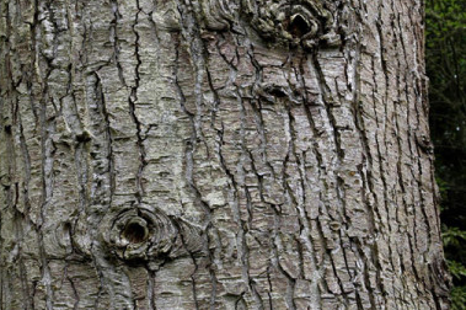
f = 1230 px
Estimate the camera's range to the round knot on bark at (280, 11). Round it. Estimated at 1.5 m.
